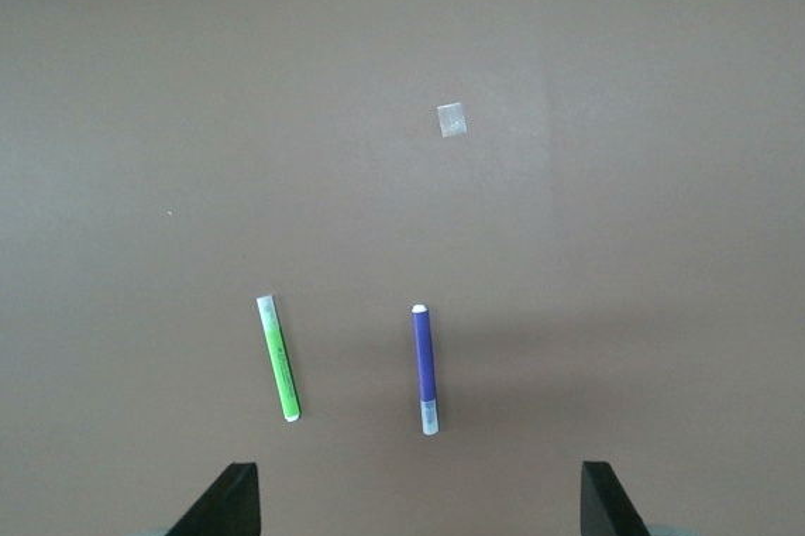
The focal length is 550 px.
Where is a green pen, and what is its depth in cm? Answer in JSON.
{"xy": [264, 303], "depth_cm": 55.4}
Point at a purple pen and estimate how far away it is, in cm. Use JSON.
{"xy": [420, 315], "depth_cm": 54.5}
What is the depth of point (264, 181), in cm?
54.7
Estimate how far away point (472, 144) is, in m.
0.529
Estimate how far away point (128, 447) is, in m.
0.589
